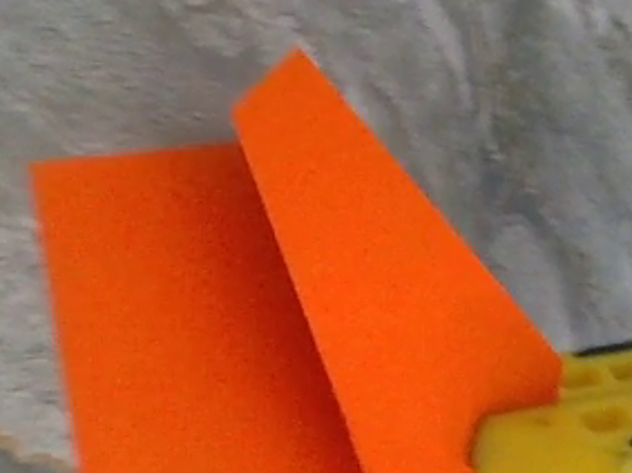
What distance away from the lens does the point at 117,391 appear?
0.189 m

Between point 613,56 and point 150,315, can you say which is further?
point 613,56

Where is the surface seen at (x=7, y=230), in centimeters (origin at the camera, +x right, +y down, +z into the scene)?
(-6.1, -0.1, 17.7)

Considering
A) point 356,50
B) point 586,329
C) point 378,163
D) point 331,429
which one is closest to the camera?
point 378,163

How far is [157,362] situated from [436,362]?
0.201ft

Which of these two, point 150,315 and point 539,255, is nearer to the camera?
point 150,315

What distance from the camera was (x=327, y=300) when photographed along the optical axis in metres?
0.179

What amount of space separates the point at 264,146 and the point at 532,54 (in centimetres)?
17.7

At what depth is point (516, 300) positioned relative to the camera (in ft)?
1.022

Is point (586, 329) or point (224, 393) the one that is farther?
point (586, 329)

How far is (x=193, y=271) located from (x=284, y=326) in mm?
25

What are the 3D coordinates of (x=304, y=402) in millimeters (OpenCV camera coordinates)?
(-3, 39, 205)

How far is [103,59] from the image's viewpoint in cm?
19.3

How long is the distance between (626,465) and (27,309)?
12.7cm

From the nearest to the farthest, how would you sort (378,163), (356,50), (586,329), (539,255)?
(378,163) < (356,50) < (539,255) < (586,329)

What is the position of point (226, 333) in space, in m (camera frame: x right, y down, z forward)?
(-0.020, 0.022, 0.199)

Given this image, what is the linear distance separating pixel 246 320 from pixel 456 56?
0.427 feet

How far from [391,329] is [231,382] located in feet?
0.133

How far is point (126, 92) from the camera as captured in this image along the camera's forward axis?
0.646 ft

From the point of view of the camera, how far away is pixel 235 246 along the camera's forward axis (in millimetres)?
201

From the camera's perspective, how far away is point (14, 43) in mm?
178

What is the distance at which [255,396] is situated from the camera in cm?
20.1

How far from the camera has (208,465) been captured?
197 millimetres
